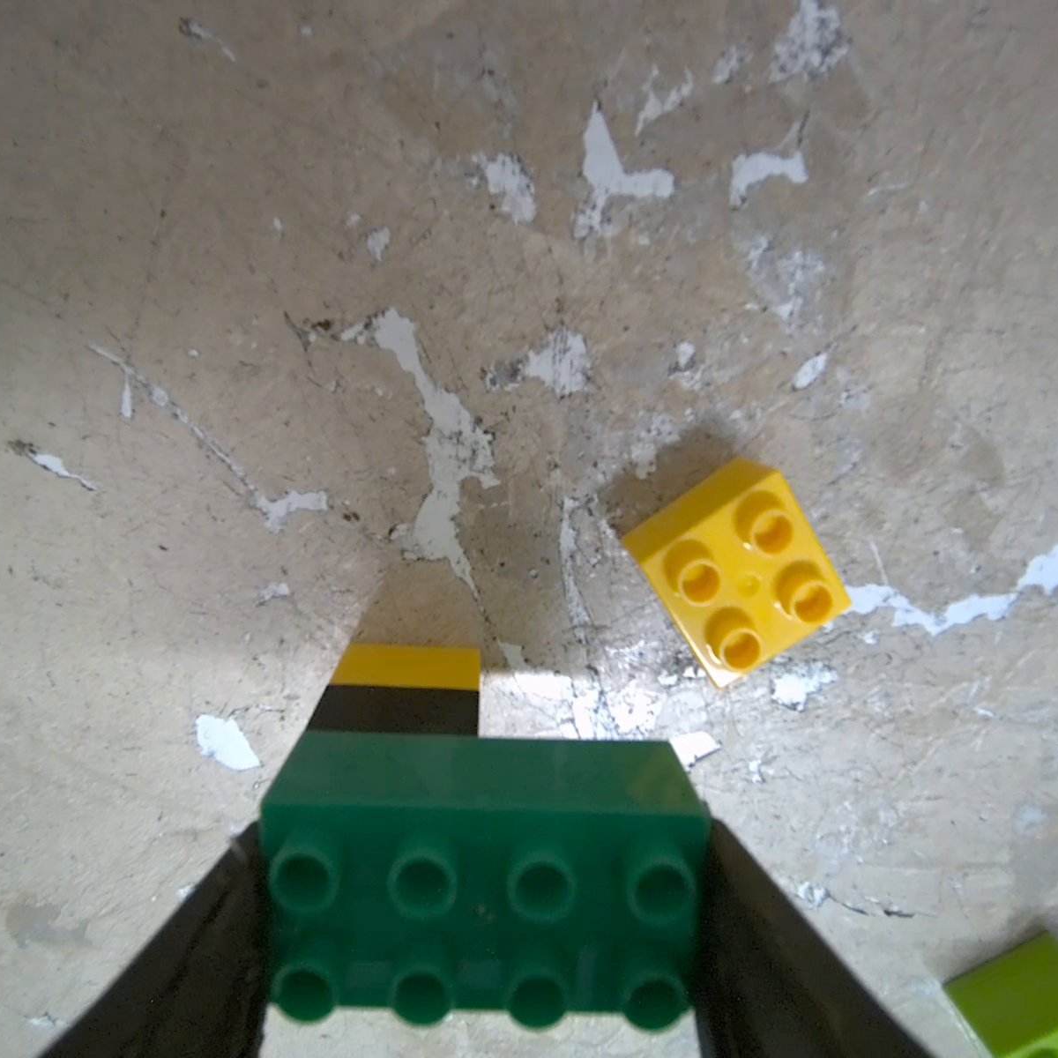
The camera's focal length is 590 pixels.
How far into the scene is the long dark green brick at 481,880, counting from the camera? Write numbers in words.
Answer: Eight centimetres
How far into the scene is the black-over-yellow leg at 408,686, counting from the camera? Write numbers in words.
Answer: Twelve centimetres
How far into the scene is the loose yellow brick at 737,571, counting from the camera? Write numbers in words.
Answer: Twelve centimetres
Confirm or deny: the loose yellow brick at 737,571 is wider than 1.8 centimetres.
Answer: Yes
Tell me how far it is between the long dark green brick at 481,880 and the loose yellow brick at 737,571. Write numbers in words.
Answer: Seven centimetres
